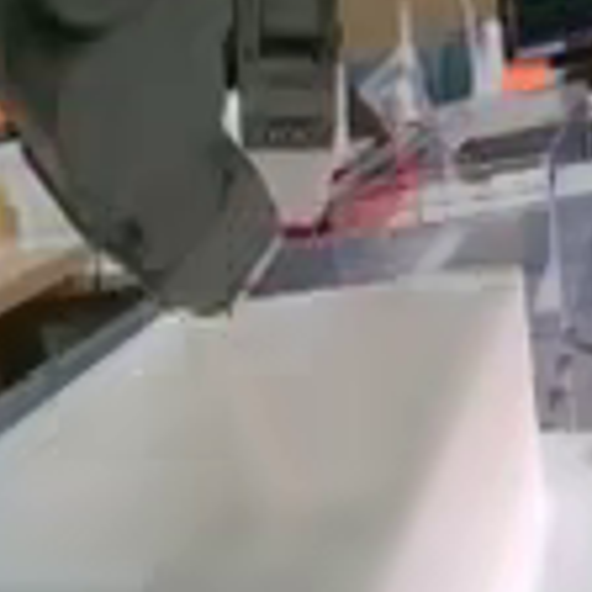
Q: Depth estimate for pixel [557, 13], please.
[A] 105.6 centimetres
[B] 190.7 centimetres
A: A
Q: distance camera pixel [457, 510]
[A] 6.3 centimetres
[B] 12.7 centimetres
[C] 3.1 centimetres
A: B
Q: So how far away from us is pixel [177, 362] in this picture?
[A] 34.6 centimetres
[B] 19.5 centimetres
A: B
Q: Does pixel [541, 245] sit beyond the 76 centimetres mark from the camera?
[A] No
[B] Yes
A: A
